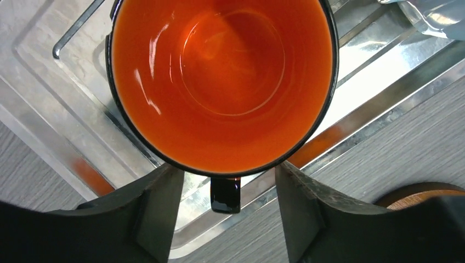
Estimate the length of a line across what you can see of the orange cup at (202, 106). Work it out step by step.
True span ≈ 8.2 cm
Edge pixels: (117, 106), (328, 106)
Span in the image = 328 - 117 = 211 px
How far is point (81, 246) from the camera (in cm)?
5.5
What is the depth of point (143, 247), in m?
0.08
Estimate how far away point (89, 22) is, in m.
0.17
